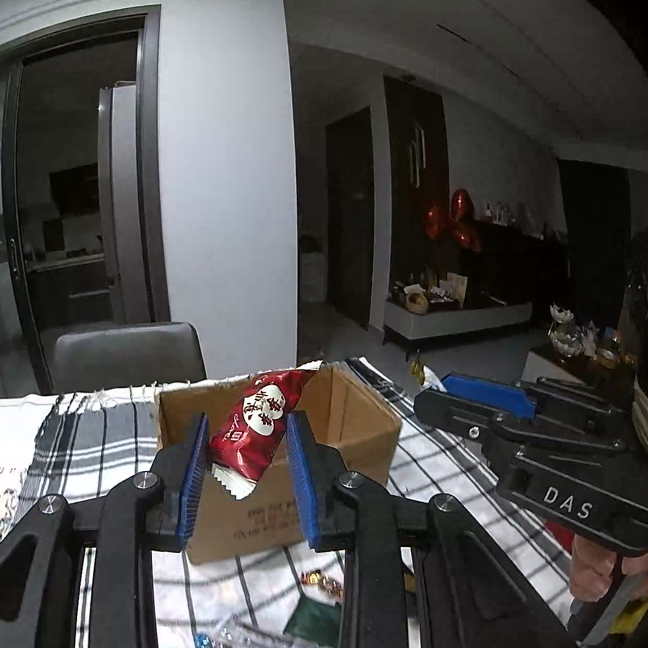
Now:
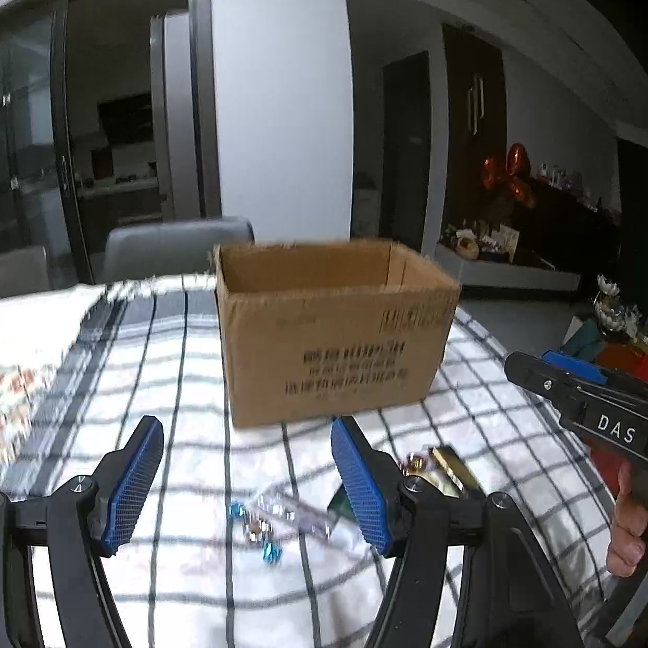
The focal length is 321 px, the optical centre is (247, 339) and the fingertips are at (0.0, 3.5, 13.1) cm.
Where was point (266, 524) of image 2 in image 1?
out of view
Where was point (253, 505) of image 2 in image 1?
[217, 635]
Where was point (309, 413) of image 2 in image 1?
[260, 547]
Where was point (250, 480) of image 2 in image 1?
[211, 611]
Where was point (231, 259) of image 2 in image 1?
[171, 406]
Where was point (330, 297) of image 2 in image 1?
[268, 470]
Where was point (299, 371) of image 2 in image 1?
[245, 523]
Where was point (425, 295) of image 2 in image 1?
[365, 446]
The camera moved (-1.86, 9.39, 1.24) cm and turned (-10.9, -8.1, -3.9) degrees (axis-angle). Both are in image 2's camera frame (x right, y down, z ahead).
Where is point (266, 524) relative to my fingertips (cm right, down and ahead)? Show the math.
Same point in image 1: out of view, so can't triangulate
Depth by eye ≈ 23.4 cm
Right of the camera ≈ 1.6 cm
Down from the camera ≈ 15.4 cm
Offset = (right, down, depth) − fingertips = (1.6, 15.4, 23.4) − (0.0, 3.5, 13.1) = (1.6, 11.9, 10.3) cm
If I closed now, would that point be between the fingertips? no
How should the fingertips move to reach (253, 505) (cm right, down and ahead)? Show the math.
Same point in image 1: (217, 635)
Lens distortion: too large to triangulate
Depth by eye ≈ 25.1 cm
Right of the camera ≈ 0.6 cm
Down from the camera ≈ 14.4 cm
Offset = (right, down, depth) − fingertips = (0.6, 14.4, 25.1) − (0.0, 3.5, 13.1) = (0.6, 10.9, 12.0) cm
If I closed now, would that point be between the fingertips? no
